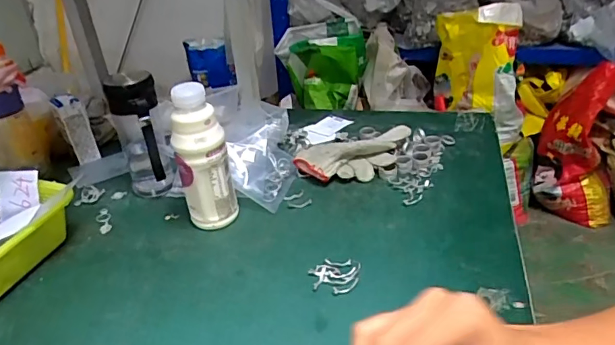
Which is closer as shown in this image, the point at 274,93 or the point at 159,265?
the point at 159,265

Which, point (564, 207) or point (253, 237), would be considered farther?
point (564, 207)

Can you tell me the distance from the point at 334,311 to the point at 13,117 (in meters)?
0.56

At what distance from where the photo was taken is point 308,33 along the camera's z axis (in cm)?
190.0

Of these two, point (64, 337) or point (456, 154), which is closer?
point (64, 337)

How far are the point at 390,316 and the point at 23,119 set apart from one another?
0.69 metres

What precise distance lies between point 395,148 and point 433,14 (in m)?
1.21

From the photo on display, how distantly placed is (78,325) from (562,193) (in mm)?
1701

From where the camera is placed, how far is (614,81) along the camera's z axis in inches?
59.46

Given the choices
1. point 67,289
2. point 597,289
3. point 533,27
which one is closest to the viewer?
point 67,289

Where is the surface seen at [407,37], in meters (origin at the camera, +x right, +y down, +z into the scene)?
(0.396, -0.535, 1.851)

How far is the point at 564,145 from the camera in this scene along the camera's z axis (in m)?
1.64

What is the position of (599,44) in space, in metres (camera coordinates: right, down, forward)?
(1.030, -0.451, 1.652)

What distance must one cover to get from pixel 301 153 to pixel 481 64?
109.3cm

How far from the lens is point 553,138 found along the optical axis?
5.486 ft

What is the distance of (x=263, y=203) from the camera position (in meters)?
0.69

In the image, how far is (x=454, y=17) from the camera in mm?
1497

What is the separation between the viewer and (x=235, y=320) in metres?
0.51

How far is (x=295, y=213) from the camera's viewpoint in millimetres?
662

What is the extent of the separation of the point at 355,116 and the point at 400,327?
68.8 cm

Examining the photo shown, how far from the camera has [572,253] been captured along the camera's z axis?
1584 mm

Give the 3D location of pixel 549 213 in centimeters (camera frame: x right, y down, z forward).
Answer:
(90.4, 15.2, 174.5)

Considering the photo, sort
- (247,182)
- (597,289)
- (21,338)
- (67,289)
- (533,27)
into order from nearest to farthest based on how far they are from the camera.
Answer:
(21,338) → (67,289) → (247,182) → (597,289) → (533,27)
